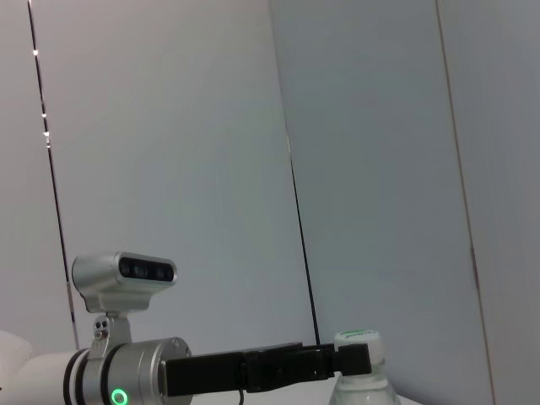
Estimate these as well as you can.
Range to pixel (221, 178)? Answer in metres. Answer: 0.87 metres.
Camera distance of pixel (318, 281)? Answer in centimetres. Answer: 91 centimetres.
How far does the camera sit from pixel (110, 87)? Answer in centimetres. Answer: 79 centimetres.
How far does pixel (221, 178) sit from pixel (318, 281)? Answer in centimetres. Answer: 25 centimetres.
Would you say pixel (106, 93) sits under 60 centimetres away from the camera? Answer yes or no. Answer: No.
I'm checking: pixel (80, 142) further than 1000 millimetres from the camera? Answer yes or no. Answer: No.
